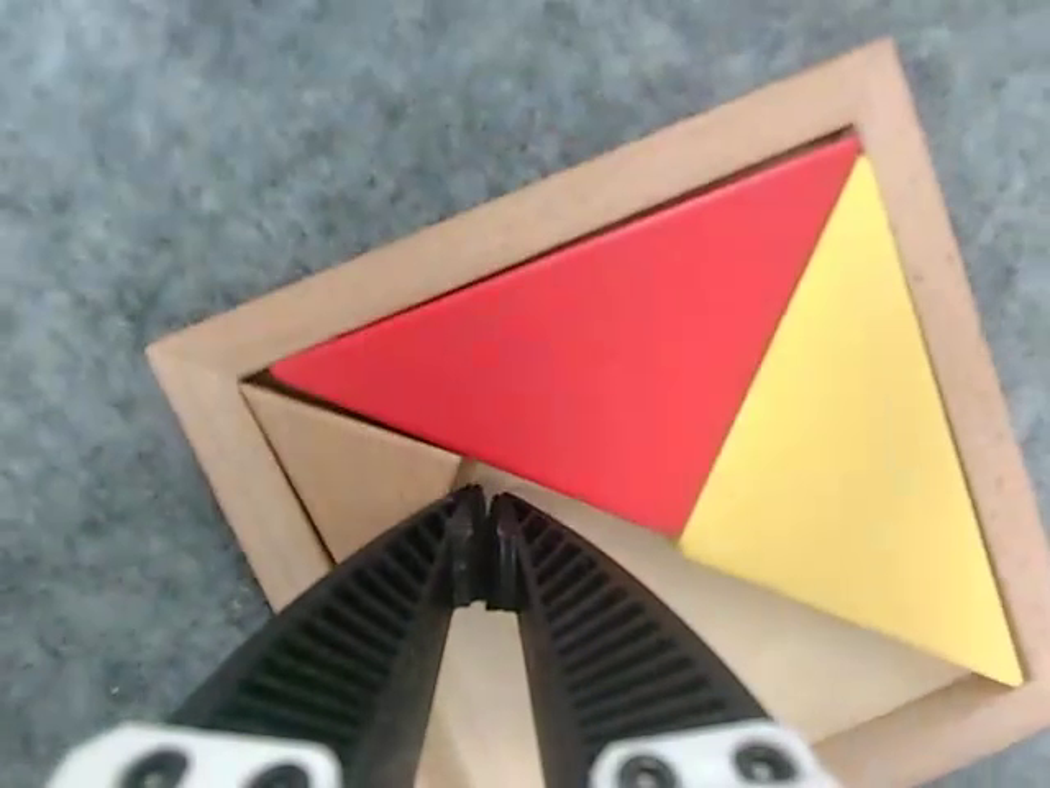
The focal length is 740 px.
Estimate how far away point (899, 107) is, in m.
0.12
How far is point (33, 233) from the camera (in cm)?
11.2
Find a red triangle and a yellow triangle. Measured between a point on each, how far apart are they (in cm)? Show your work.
Red triangle: pixel (588, 370), depth ≈ 11.5 cm
Yellow triangle: pixel (832, 504), depth ≈ 12.2 cm
Gap across the image ≈ 4.6 cm
Depth gap = 12.2 − 11.5 = 0.7 cm
Straight-line distance = √(gap across the image² + depth gap²) = √(4.6² + 0.7²) = 4.7 cm
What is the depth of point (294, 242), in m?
0.12
